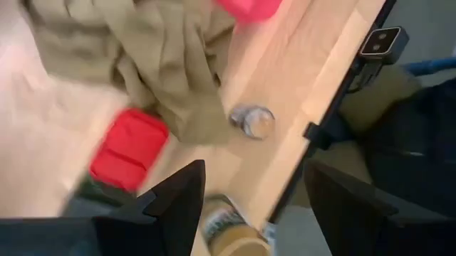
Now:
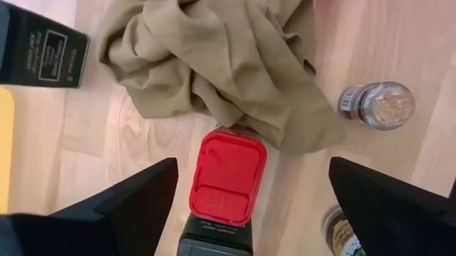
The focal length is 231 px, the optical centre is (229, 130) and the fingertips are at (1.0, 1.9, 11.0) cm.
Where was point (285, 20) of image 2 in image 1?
[209, 40]
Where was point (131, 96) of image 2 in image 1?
[39, 47]
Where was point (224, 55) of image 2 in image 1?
[158, 50]
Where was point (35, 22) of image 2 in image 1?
out of view
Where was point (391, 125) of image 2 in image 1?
[258, 137]
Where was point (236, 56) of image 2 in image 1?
[166, 53]
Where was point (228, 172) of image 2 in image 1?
[135, 145]
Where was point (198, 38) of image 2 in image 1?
[140, 28]
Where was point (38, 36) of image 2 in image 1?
out of view
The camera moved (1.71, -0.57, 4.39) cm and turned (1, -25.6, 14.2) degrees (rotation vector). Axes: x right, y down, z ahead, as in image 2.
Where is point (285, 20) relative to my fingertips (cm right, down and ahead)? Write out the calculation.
Match in image 1: (209, 40)
Lens distortion: small
With the camera's turn undone = (209, 40) rotated by (-1, 25.6, -14.2) degrees = (292, 36)
Disparity in y = 36 - 20 = 16 px
Pixels from centre = 36 - 130 = -94 px
Depth = (focal length · move down - pixels from centre · move ahead) / disparity = (231 · (-0.57) - (-94) · 4.39) / 16 = (-131.67 - (-412.66)) / 16 = 280.99 / 16 = 17.6 cm
Right of the camera = (x - centre x) · depth / focal length = (285 - 229) · 17.6 / 231 = 4.3 cm
Down from the camera = (y - centre y) · depth / focal length = (20 - 130) · 17.6 / 231 = -8.4 cm
From the fingertips = (right, down, depth) - fingertips = (4.3, -8.4, 17.6) - (1.0, 1.9, 11.0) = (3.3, -10.3, 6.6) cm
Between the fingers? no
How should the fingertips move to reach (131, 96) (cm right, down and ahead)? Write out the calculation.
Match in image 1: (39, 47)
Lens distortion: small
With the camera's turn undone = (39, 47) rotated by (-1, 25.6, -14.2) degrees = (162, 96)
Disparity in x = 162 - 131 = 31 px
Pixels from centre = 162 - 229 = -67 px
Depth = (focal length · move right - pixels from centre · move ahead) / disparity = (231 · 1.71 - (-67) · 4.39) / 31 = (395.01 - (-294.13)) / 31 = 689.14 / 31 = 22.2 cm
Right of the camera = (x - centre x) · depth / focal length = (131 - 229) · 22.2 / 231 = -9.4 cm
Down from the camera = (y - centre y) · depth / focal length = (96 - 130) · 22.2 / 231 = -3.3 cm
From the fingertips = (right, down, depth) - fingertips = (-9.4, -3.3, 22.2) - (1.0, 1.9, 11.0) = (-10.4, -5.2, 11.2) cm
Between the fingers? no
